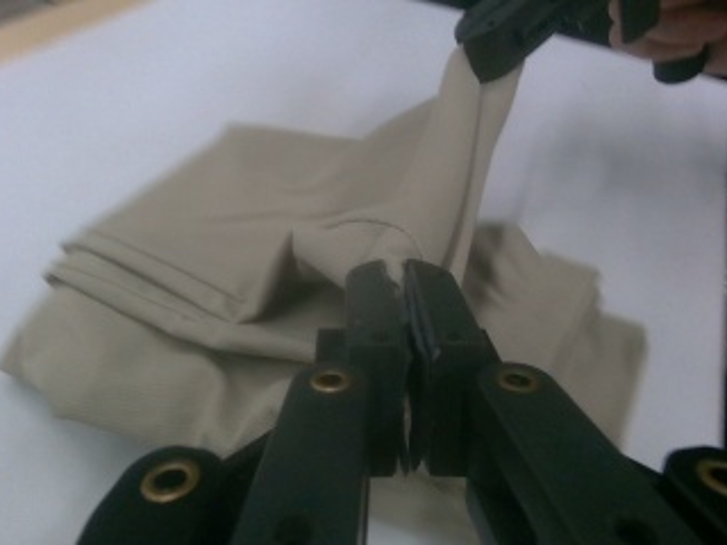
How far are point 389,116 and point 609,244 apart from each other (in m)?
0.165

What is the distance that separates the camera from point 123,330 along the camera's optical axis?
19.0cm

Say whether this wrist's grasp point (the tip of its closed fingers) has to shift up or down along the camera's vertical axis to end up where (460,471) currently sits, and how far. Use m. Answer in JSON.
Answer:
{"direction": "down", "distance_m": 0.026}

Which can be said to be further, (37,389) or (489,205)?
(489,205)

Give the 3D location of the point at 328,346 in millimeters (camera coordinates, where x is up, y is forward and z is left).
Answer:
(-13, 88, 6)

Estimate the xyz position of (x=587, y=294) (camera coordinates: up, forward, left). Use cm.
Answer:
(-1.1, 24.9, -11.1)

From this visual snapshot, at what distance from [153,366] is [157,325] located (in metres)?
0.017

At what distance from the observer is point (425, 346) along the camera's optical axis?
82 millimetres

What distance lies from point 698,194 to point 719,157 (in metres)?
0.058

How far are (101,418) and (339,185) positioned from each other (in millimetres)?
168

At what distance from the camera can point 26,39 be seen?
0.415 m

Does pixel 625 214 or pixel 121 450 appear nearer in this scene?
pixel 121 450

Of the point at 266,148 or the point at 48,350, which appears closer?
the point at 48,350

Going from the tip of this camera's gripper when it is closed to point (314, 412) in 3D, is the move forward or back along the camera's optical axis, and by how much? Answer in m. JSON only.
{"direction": "back", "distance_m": 0.048}

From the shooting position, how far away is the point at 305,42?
16.08 inches

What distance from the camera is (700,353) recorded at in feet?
0.783

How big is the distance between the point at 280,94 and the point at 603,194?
227mm

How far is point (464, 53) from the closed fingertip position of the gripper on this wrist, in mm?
138

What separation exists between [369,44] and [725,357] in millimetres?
340

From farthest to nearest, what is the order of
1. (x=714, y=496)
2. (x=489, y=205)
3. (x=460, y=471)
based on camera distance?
(x=489, y=205) > (x=460, y=471) > (x=714, y=496)

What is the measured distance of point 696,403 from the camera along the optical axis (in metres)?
0.220

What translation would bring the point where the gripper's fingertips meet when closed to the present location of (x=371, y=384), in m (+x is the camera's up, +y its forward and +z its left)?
(-0.011, -0.034, 0.005)

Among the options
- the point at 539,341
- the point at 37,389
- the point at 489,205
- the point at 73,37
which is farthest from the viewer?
the point at 73,37

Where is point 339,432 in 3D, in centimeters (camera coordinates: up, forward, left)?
(-2.0, 6.2, 0.3)

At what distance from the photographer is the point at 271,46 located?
1.308 ft

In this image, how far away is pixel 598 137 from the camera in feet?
1.170

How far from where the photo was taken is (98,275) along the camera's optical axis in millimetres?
208
